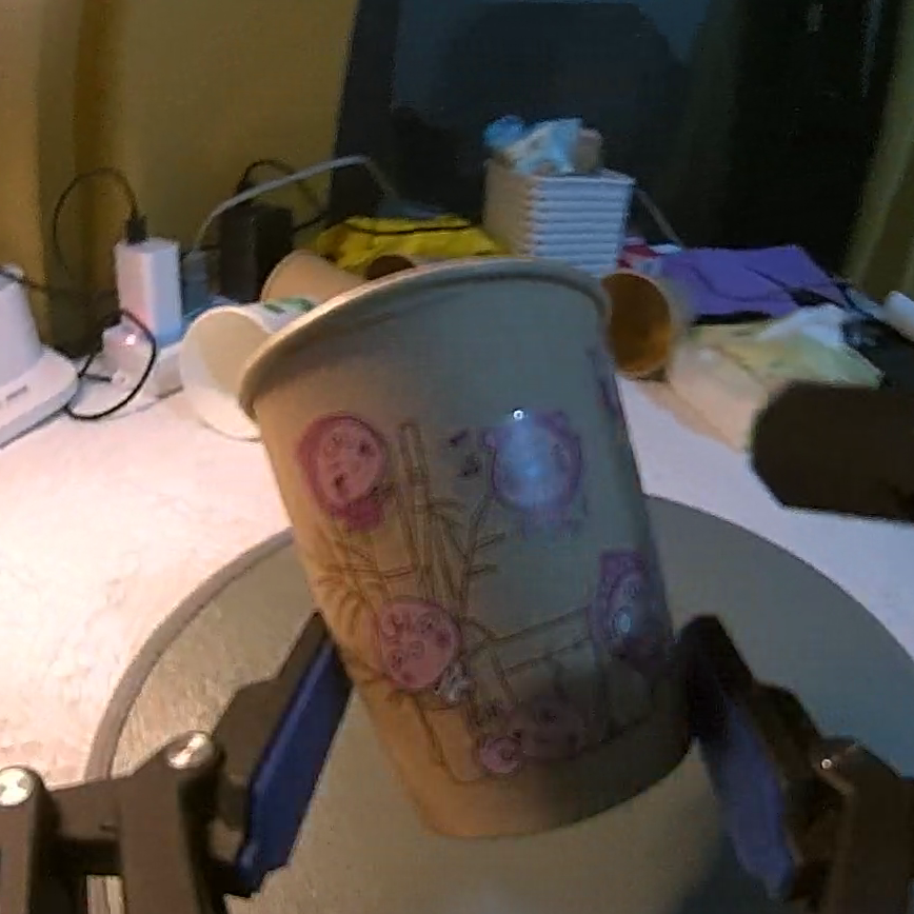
1. I need the width of the patterned paper cup. In centimetres, please. Round it. Return JSON.
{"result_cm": 5}
